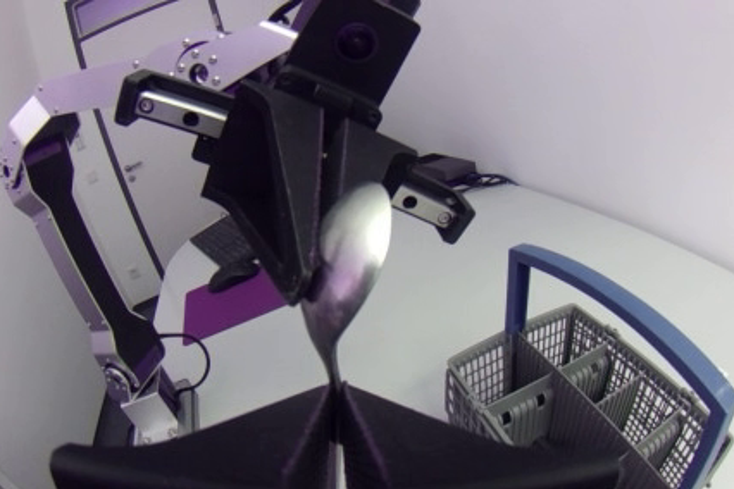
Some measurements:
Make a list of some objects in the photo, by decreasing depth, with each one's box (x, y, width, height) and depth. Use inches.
- black keyboard: [191, 217, 64, 50]; 45.0 in
- black computer mouse: [207, 260, 53, 33]; 33.8 in
- purple mat: [184, 270, 102, 69]; 30.9 in

